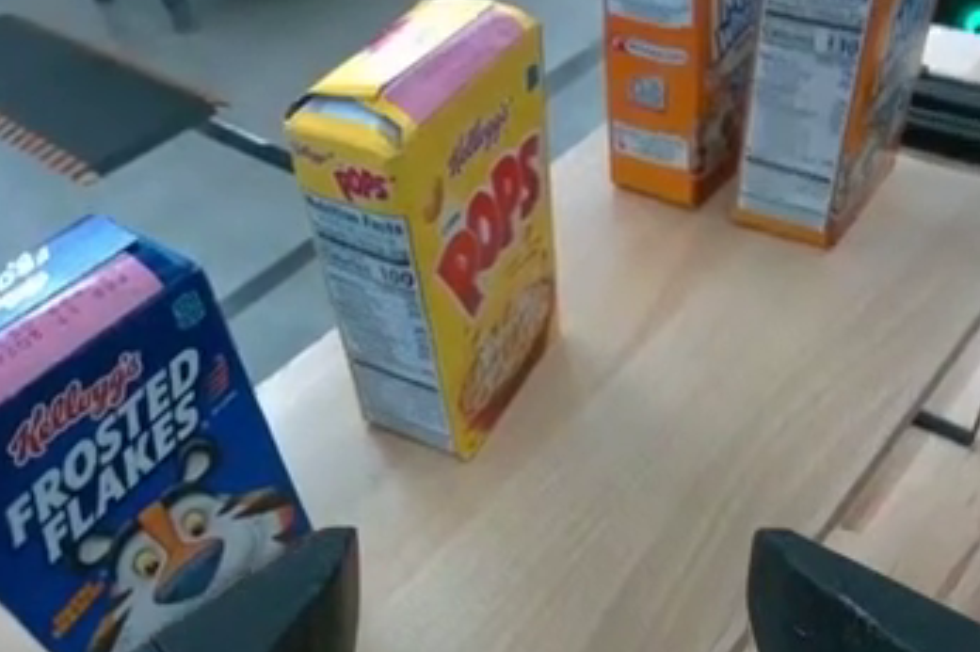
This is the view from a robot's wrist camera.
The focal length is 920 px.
Operator: Which side of centre, right or left, is the only one the blue cereal box at (55, 421) is present in?
Robot: Left
Operator: To move the blue cereal box at (55, 421) closer to the middle of the picture, which way would it have to go, left or right?
Robot: Right
